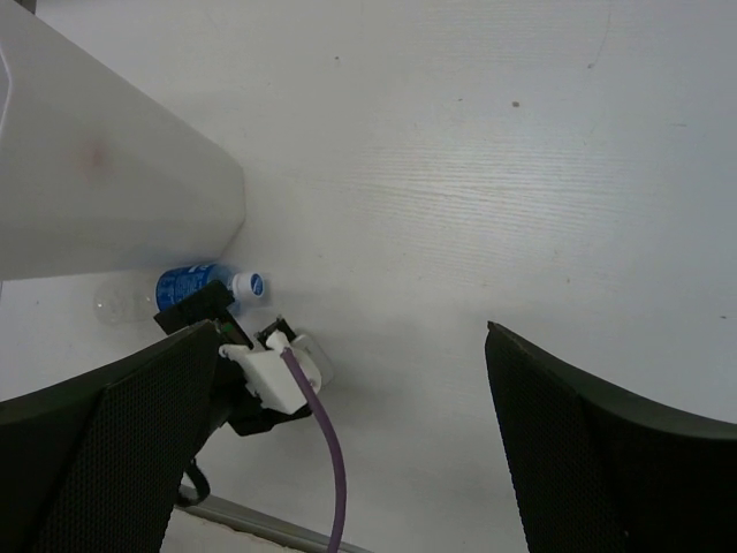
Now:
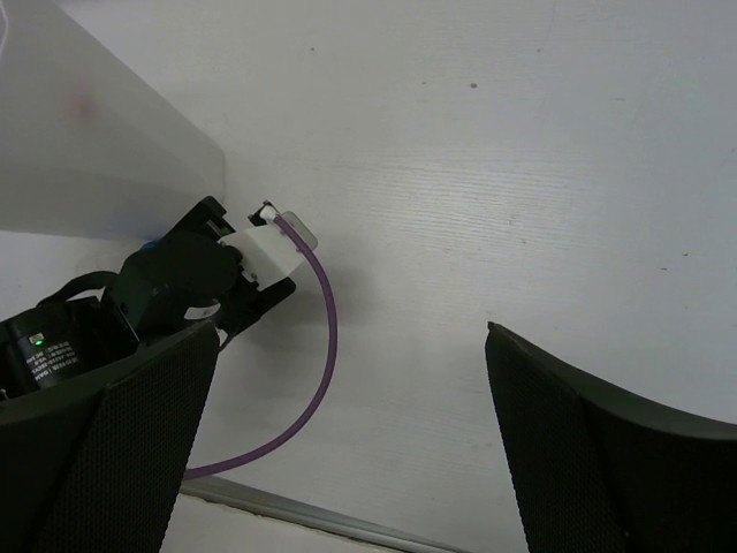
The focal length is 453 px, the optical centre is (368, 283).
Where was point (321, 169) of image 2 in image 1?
[348, 193]
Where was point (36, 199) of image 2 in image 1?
[50, 254]
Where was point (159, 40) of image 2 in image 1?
[171, 45]
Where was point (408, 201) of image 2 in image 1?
[441, 230]
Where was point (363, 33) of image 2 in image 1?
[392, 42]
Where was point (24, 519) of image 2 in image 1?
on the gripper
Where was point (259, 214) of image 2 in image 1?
moved
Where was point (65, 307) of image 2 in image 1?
moved
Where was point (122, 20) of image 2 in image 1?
[131, 21]
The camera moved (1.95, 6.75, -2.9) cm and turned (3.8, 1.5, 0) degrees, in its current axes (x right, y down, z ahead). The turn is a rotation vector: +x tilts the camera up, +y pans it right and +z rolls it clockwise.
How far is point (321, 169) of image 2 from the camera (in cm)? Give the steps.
Match in image 1: (348, 193)
Lens distortion: small
With the camera's turn undone = (348, 193) rotated by (-3.8, -1.5, 0) degrees = (336, 224)
Disparity in y = 224 - 169 = 55 px
Pixels from centre = 224 - 283 = -59 px
Depth = (focal length * move down - pixels from centre * move ahead) / disparity = (453 * 6.75 - (-59) * (-2.9)) / 55 = (3057.75 - 171.1) / 55 = 2886.65 / 55 = 52.5 cm
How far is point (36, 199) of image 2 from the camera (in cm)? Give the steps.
Match in image 1: (50, 254)
Lens distortion: small
With the camera's turn undone = (50, 254) rotated by (-3.8, -1.5, 0) degrees = (33, 284)
Disparity in y = 284 - 199 = 85 px
Pixels from centre = 284 - 283 = 1 px
Depth = (focal length * move down - pixels from centre * move ahead) / disparity = (453 * 6.75 - 1 * (-2.9)) / 85 = (3057.75 - (-2.9)) / 85 = 3060.65 / 85 = 36.0 cm
